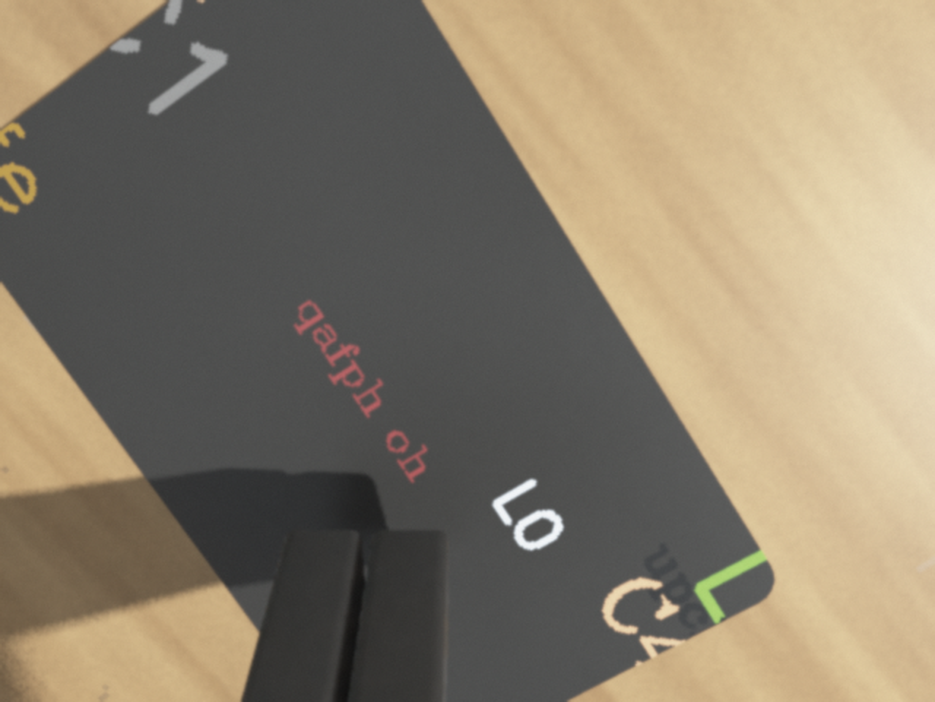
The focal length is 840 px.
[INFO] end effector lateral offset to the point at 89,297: left: 31 millimeters
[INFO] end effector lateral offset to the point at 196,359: left: 20 millimeters
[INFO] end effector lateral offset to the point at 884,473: right: 54 millimeters
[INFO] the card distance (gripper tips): 24 millimeters
